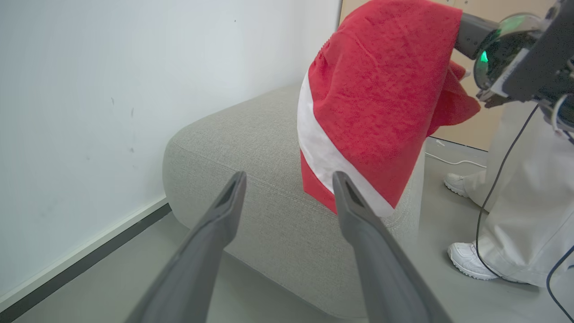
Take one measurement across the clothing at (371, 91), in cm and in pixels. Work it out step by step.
True span ~ 13.4 cm
Opposite edges: (321, 49), (425, 136)
Span in pixels = sqrt((425 - 321)**2 + (136 - 49)**2) = 136 px
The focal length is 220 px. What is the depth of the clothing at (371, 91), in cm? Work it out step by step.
Distance = focal length * true span / span in pixels = 220 * 13.4 / 136 = 21.7 cm
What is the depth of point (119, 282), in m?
0.52
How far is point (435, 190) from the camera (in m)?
0.94
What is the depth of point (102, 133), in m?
0.48
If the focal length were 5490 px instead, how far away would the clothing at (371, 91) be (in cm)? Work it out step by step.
Distance = focal length * true span / span in pixels = 5490 * 13.4 / 136 = 540.9 cm
